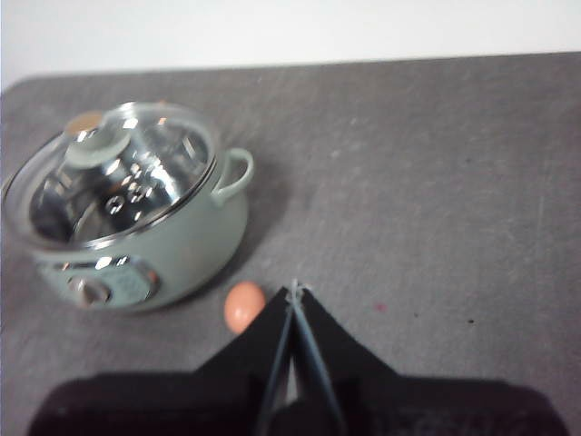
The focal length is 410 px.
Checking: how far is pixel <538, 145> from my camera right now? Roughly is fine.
55 cm.
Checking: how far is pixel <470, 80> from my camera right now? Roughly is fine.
67 cm.
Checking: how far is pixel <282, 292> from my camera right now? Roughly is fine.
13 cm.
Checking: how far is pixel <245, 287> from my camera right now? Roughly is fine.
44 cm.
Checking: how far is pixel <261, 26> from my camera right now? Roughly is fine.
76 cm.
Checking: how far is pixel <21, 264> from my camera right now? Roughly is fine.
56 cm.
